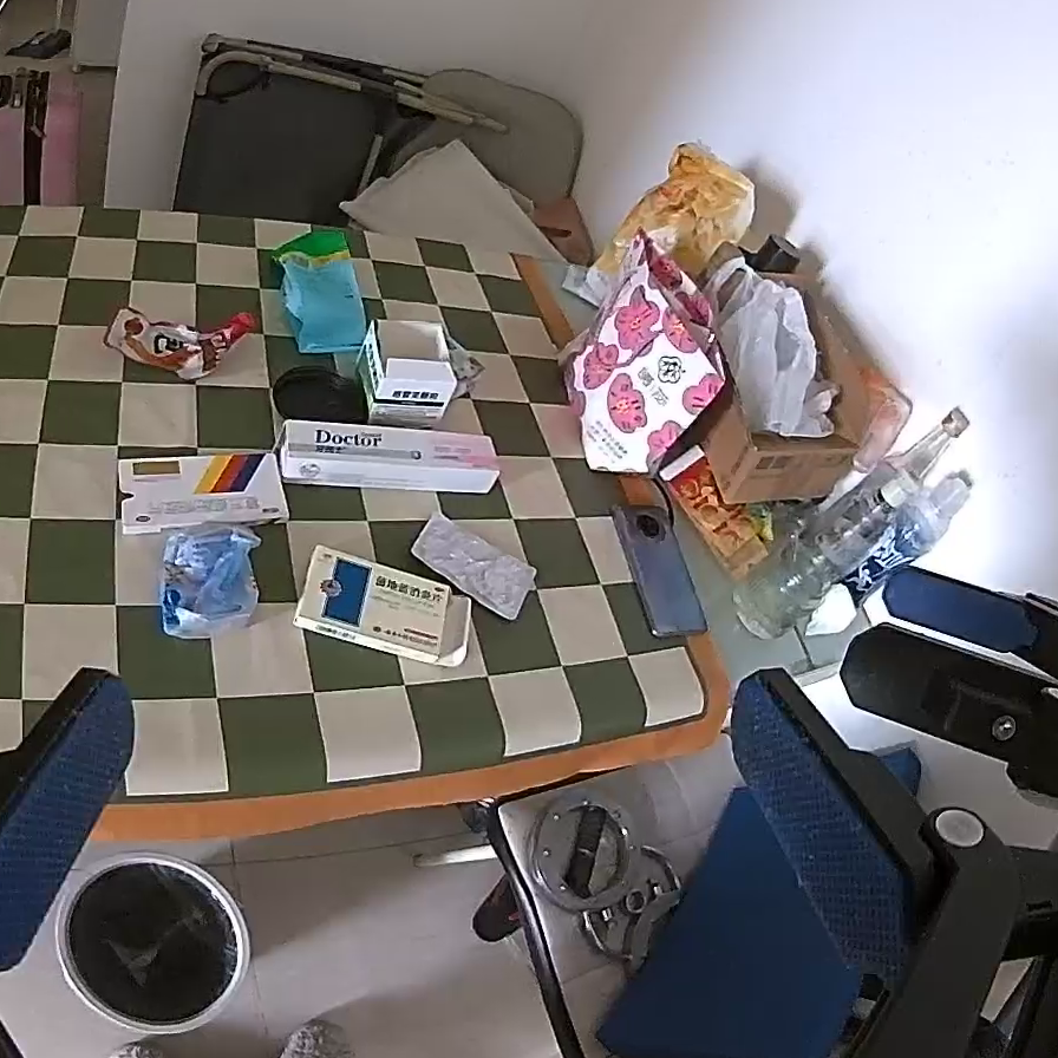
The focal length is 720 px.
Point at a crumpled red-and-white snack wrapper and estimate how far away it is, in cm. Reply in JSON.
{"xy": [177, 343], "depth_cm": 68.9}
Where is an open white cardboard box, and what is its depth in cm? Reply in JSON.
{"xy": [411, 367], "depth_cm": 69.2}
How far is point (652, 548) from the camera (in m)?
0.748
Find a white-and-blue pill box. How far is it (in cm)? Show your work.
Pixel: (385, 605)
Opposite edges: (304, 586), (469, 630)
Apparent span = √((469 − 304)² + (630 − 586)²) = 171 px
Real span ≈ 14.5 cm
Depth = focal length × real span / apparent span = 720 × 14.5 / 171 = 61.1 cm
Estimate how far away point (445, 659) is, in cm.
58.2
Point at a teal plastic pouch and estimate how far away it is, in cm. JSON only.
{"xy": [321, 298], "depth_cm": 75.2}
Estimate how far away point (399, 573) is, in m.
0.612
